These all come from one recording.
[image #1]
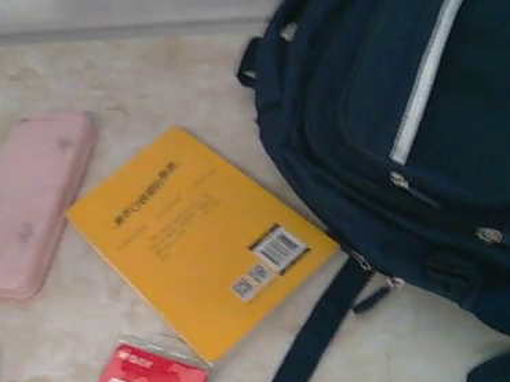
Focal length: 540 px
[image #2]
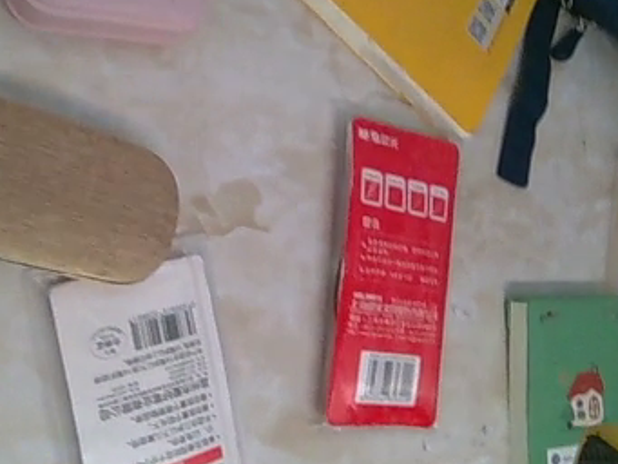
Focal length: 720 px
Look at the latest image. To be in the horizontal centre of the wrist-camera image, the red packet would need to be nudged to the left.
